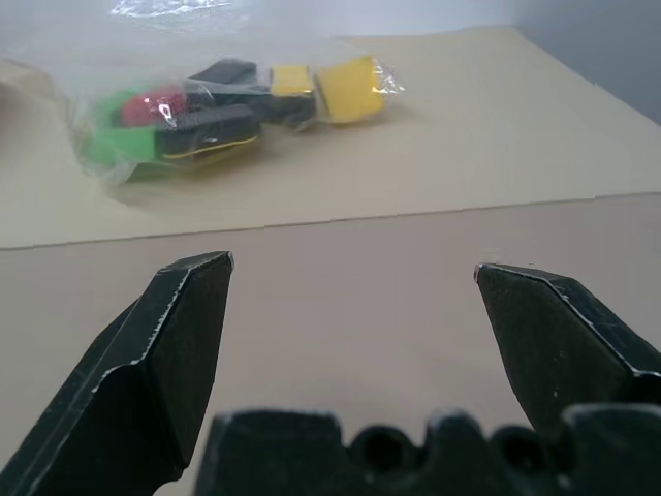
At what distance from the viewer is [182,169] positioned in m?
0.297

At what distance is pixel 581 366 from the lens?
0.212 feet

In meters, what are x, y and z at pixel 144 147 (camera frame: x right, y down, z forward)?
(-0.126, -0.068, 0.281)

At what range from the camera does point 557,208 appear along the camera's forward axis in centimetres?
28.1

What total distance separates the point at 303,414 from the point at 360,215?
8.95 inches

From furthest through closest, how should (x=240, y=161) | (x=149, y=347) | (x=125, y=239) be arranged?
(x=240, y=161) > (x=125, y=239) > (x=149, y=347)

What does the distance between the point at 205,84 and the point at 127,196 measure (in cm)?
11.5

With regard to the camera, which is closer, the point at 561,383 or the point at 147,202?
the point at 561,383

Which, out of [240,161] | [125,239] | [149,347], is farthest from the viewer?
[240,161]

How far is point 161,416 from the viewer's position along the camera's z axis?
0.200ft

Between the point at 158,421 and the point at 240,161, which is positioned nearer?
the point at 158,421

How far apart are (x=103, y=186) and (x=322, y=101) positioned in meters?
0.188

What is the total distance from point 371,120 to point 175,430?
14.32 inches

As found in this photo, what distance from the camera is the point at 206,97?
0.311 m

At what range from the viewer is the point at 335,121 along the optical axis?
1.165 feet

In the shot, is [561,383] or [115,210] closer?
[561,383]

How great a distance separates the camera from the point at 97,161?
28.2 cm

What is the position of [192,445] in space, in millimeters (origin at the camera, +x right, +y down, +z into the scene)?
(-22, 34, 68)

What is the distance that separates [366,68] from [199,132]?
174 millimetres

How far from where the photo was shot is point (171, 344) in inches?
2.48

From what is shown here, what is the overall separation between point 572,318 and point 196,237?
0.231 metres

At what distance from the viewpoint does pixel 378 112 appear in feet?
1.312

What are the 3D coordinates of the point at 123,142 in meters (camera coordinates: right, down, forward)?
(-0.143, -0.073, 0.287)
